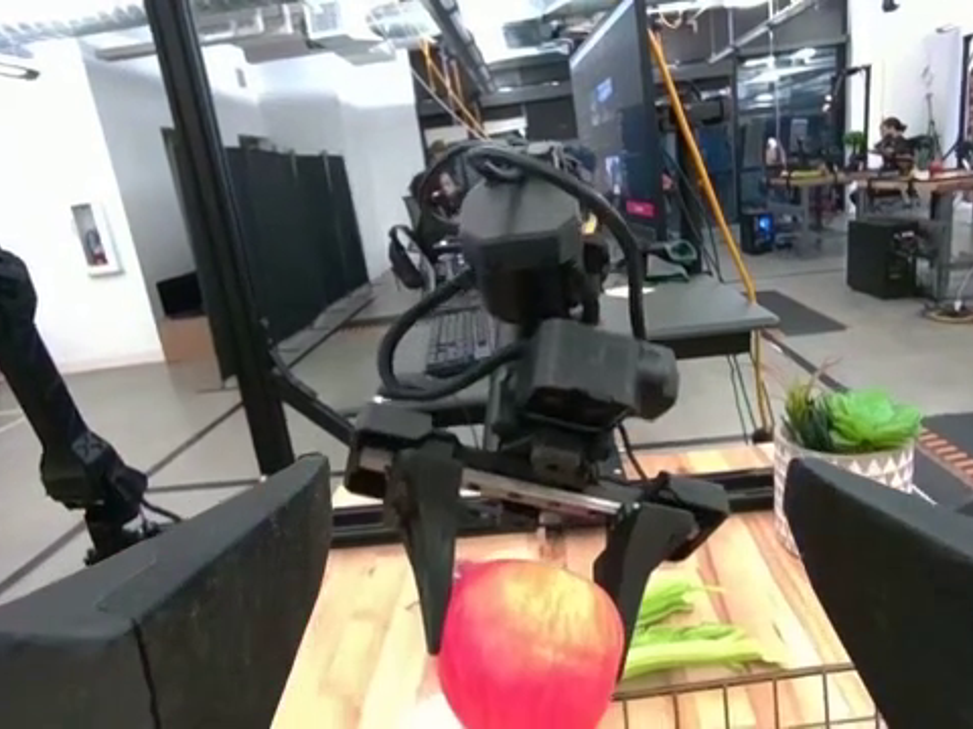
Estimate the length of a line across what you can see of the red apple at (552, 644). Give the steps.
True span ~ 6.9 cm
Edge pixels: (442, 644), (623, 644)
Apparent span = 623 - 442 = 181 px
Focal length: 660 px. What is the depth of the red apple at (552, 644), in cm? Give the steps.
Distance = focal length * true span / apparent span = 660 * 6.9 / 181 = 25.2 cm
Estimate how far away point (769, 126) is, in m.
5.46
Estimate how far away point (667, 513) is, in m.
0.31
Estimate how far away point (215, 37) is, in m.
4.88
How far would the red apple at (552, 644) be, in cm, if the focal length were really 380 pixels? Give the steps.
Distance = focal length * true span / apparent span = 380 * 6.9 / 181 = 14.5 cm
